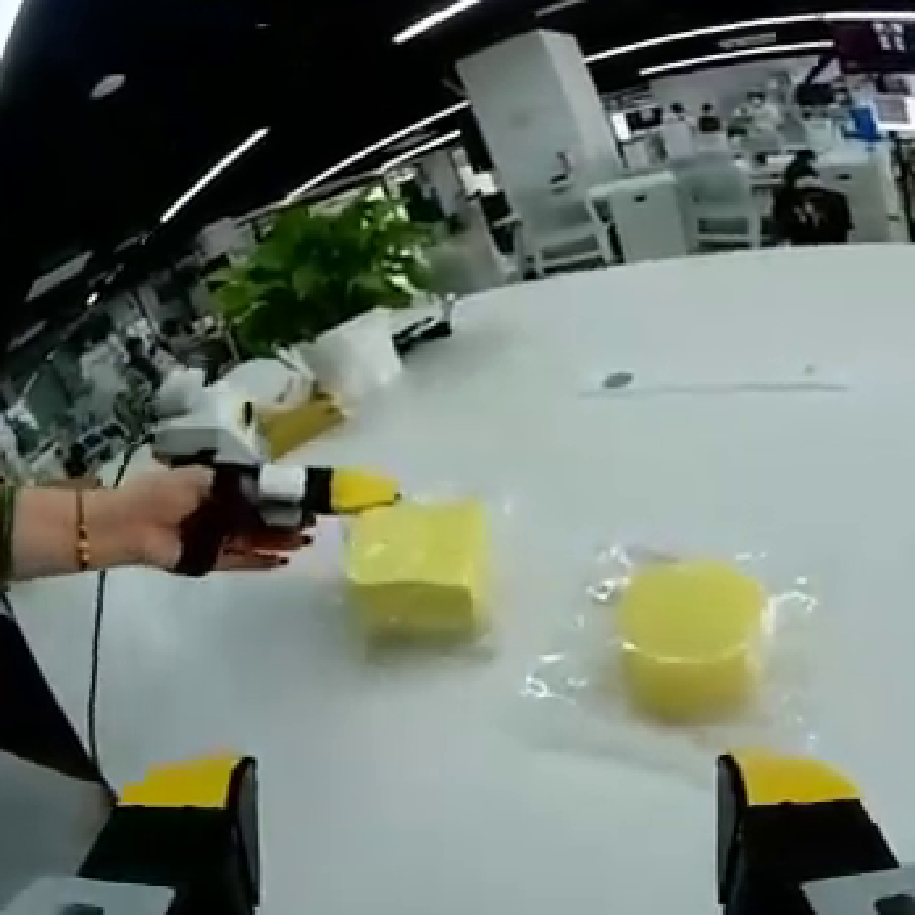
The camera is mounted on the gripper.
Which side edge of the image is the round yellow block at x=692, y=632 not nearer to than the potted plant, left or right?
left
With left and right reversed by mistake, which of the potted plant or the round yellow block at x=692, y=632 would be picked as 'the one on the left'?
the round yellow block
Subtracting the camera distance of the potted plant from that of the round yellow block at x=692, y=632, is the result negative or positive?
negative
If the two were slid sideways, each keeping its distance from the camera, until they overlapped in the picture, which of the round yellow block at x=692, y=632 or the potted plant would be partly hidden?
the potted plant
